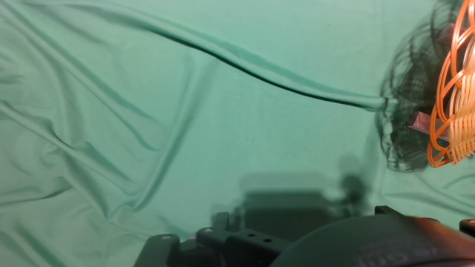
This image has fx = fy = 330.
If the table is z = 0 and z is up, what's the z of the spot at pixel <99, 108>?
0 mm
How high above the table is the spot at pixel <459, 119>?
151 mm
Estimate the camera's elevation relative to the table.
420 mm
